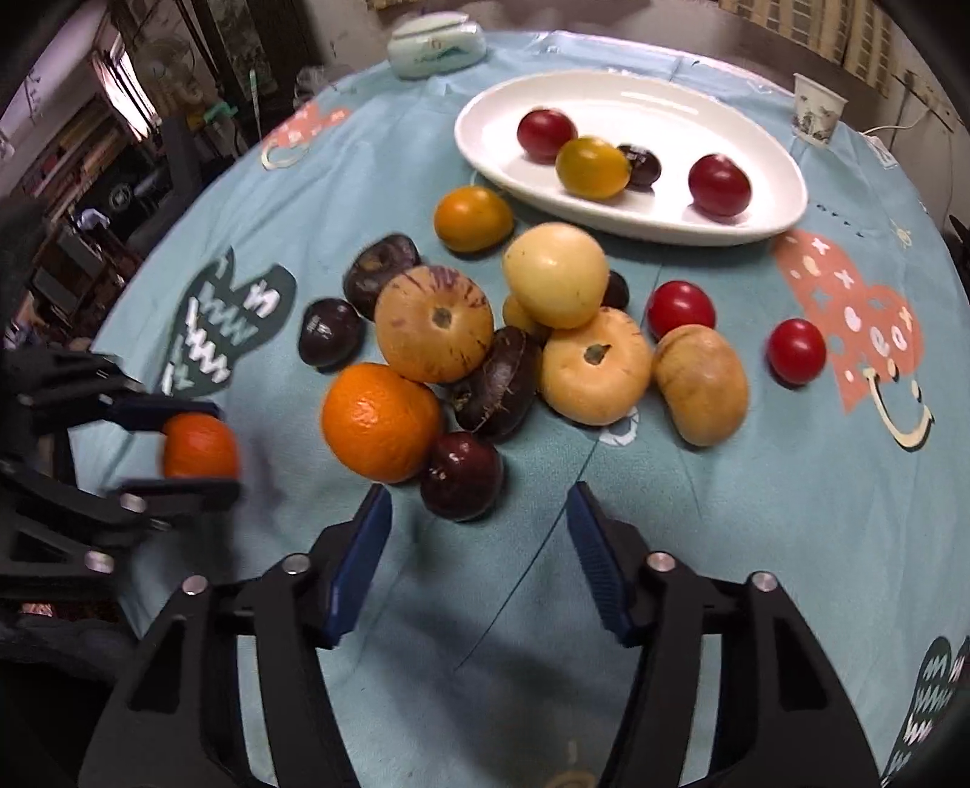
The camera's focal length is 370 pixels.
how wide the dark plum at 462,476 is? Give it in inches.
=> 1.1 inches
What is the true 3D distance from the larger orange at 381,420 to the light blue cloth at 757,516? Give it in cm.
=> 15.4 centimetres
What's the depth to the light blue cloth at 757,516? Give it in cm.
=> 11.8 centimetres
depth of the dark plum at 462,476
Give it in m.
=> 0.122 metres
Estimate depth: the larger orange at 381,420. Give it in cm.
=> 12.1 centimetres
